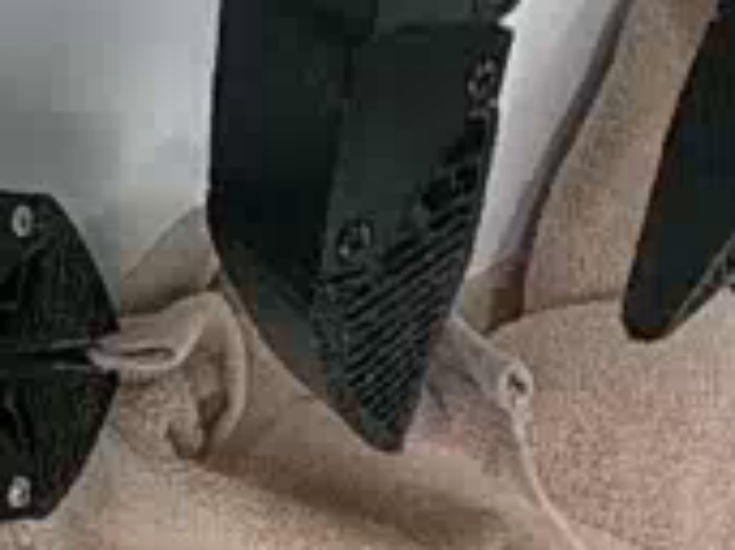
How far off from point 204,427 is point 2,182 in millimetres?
71

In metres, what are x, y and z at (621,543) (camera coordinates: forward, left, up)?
(0.245, -0.069, -0.073)

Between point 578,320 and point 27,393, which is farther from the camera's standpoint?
point 578,320

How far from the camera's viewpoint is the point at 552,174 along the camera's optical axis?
318 millimetres

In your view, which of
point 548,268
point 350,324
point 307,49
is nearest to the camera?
point 307,49

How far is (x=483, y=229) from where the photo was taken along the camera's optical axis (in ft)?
0.992

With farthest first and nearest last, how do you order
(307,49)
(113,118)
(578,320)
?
(578,320), (113,118), (307,49)

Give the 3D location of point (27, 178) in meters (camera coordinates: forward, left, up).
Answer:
(0.199, 0.070, 0.020)

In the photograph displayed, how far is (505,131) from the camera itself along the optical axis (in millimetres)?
294

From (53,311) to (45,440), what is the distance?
25 mm

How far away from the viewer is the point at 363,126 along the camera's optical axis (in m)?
0.128

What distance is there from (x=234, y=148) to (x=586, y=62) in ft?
0.667

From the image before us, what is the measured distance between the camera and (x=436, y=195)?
0.145 metres

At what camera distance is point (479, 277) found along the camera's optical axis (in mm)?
307

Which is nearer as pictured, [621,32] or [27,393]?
[27,393]

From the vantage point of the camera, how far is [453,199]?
0.489 ft

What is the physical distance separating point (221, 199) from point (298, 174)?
1.7cm

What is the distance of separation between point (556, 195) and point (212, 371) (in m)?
0.136

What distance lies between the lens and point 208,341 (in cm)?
21.4

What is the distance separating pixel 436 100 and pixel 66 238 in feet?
0.284

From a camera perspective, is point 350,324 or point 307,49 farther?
point 350,324

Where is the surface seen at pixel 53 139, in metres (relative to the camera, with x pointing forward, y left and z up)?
(0.199, 0.064, 0.028)

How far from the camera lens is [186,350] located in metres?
0.201
